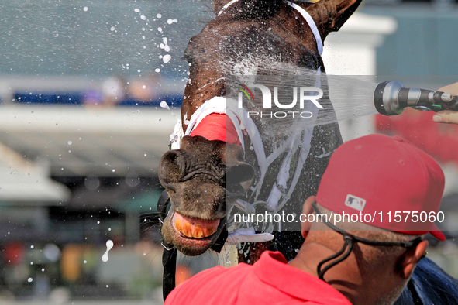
Question: What's the z-distance of the red baseball cap at pixel (384, 184) from the camera in metres? No need to be exact.
Answer: 0.88 m

Question: How much distance separates the camera from the surface at (397, 80) in metres? No need to be exact.
Answer: 1.20 m

Question: Calculate the distance from the red baseball cap at pixel (384, 184) to the eyeglasses at pixel (349, 246). Answer in metres. No need to be exact.
Answer: 0.10 m

Question: Could you estimate how far the eyeglasses at pixel (349, 246) is from the camera in metres? No need to be exact.
Answer: 0.88 m

Question: what depth is the surface at (194, 229) at
Answer in metres. No need to be exact.
Answer: 1.16 m

